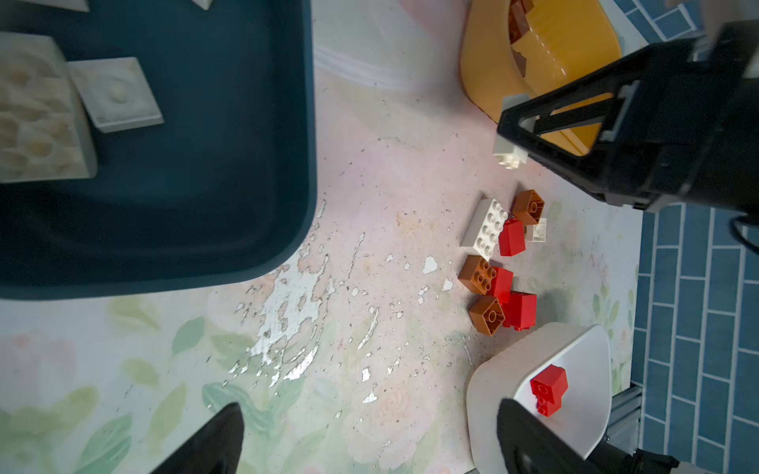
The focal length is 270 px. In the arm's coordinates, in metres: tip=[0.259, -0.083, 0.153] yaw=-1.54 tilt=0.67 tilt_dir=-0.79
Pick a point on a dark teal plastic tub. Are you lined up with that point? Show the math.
Dark teal plastic tub: pixel (193, 209)
Where the gripper would land, going straight down: (283, 314)
Offset right in the picture ~ -0.059 m
Offset up in the picture ~ 0.076 m
Picture right, in the arm's axes = (cos(yaw), sin(yaw)) = (cos(-1.54), sin(-1.54)) = (0.031, -1.000)
Picture up, in the arm's axes = (-sin(yaw), cos(yaw)) = (1.000, 0.031)
Move = offset right * picture right + offset up * picture up = -0.059 * (0.031, -1.000) + 0.076 * (1.000, 0.031) = (0.074, 0.061) m
Goal = tip + move = (0.259, -0.083) + (0.074, 0.061) = (0.333, -0.022) m
Distance to move = sqrt(0.074**2 + 0.061**2) = 0.096 m
Lined up (within 0.02 m)? 0.096 >= 0.02, so no
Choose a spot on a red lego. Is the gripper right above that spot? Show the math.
Red lego: pixel (512, 245)
Where the gripper would land, going straight down: (283, 314)
Offset right in the picture ~ 0.280 m
Offset up in the picture ~ 0.052 m
Picture right, in the arm's axes = (cos(yaw), sin(yaw)) = (cos(-1.54), sin(-1.54)) = (0.031, -1.000)
Picture up, in the arm's axes = (-sin(yaw), cos(yaw)) = (1.000, 0.031)
Move = offset right * picture right + offset up * picture up = 0.280 * (0.031, -1.000) + 0.052 * (1.000, 0.031) = (0.061, -0.278) m
Goal = tip + move = (0.259, -0.083) + (0.061, -0.278) = (0.320, -0.361) m
Distance to move = sqrt(0.061**2 + (-0.278)**2) = 0.285 m
Lined up (within 0.02 m)? 0.285 >= 0.02, so no
